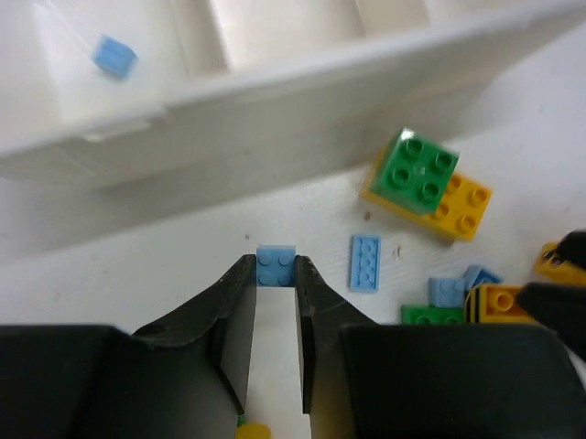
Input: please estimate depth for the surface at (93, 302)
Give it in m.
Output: Estimated at 0.197 m.
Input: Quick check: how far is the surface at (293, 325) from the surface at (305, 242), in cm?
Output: Approximately 4.7 cm.
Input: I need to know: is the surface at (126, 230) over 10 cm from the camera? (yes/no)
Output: yes
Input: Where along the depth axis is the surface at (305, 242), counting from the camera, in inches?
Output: 8.1 in, roughly.
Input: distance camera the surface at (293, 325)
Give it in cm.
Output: It's roughly 20.2 cm from the lens.
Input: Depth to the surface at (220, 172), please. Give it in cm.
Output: Maybe 20.6 cm.
